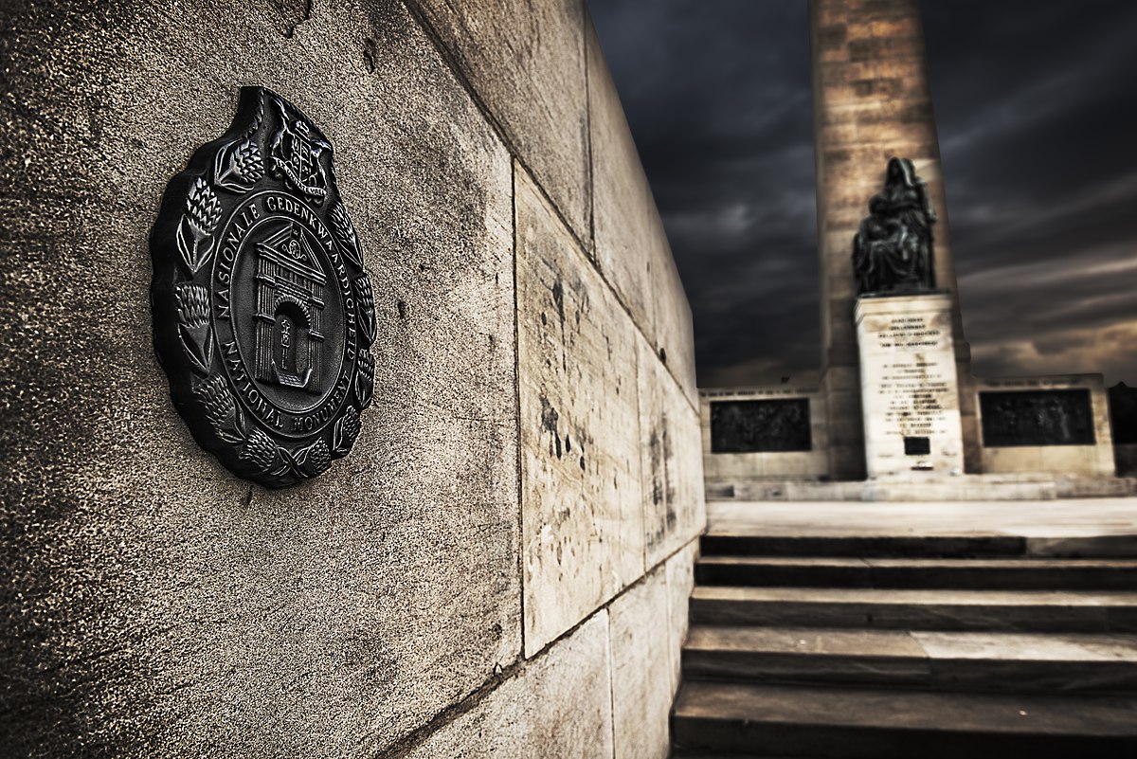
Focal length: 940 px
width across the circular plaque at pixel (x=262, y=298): 9.2 inches
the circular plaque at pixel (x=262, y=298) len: 17.1 inches
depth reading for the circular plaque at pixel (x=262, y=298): 39.7 inches
